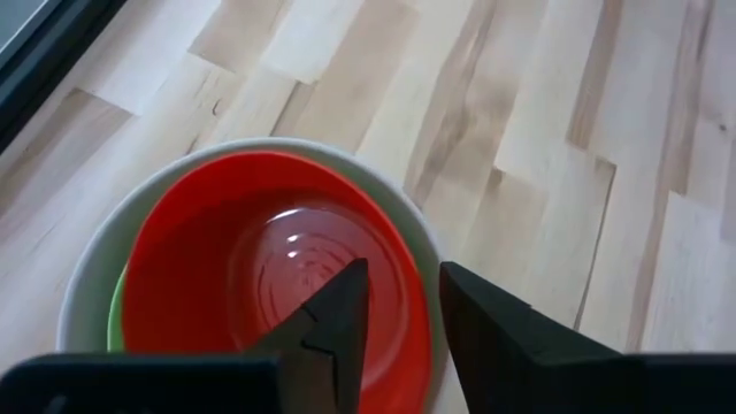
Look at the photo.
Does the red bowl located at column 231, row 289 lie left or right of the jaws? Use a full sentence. The red bowl located at column 231, row 289 lies to the gripper's left.
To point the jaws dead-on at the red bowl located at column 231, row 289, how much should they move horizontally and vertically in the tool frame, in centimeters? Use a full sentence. The alignment correction needed for the red bowl located at column 231, row 289 in the gripper frame is 8 centimeters to the left and 5 centimeters down.
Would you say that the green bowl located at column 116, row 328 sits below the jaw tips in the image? Yes.
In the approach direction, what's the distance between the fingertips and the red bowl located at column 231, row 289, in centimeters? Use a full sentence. To be level with the red bowl located at column 231, row 289, the gripper must still advance 6 centimeters.
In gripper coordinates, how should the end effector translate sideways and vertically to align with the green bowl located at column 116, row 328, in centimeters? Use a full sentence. Aligning the claw with the green bowl located at column 116, row 328 in the gripper frame takes 11 centimeters to the left and 4 centimeters down.
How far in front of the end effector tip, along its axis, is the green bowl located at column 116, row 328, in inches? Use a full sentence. Along the tool axis, the green bowl located at column 116, row 328 sits beyond the tool tip by 1 inch.
